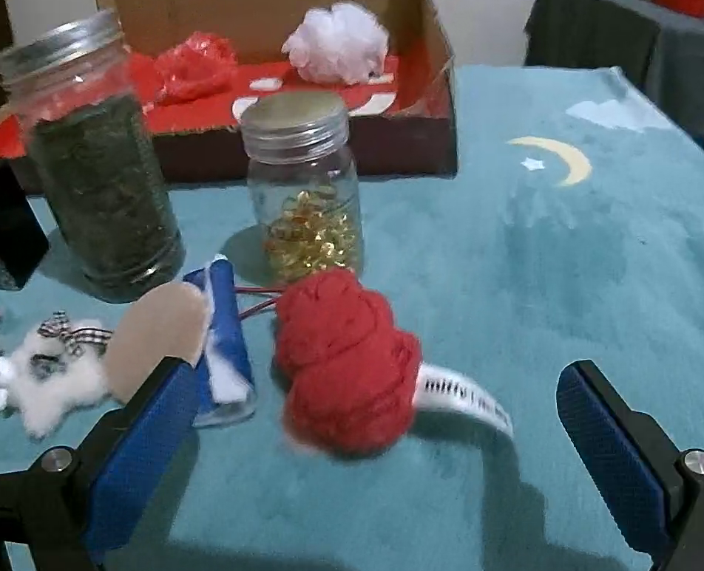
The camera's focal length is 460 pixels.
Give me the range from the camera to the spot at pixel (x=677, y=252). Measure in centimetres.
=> Close to 18.9 centimetres.
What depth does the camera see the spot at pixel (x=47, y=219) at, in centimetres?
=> Looks like 26.0 centimetres.
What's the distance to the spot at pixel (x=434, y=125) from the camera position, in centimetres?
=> Estimated at 22.7 centimetres.
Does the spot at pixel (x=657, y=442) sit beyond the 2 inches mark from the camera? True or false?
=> true
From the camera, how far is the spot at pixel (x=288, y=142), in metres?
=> Looks like 0.148 metres.
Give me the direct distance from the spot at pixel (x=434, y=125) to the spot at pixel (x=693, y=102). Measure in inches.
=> My estimate is 26.8 inches.
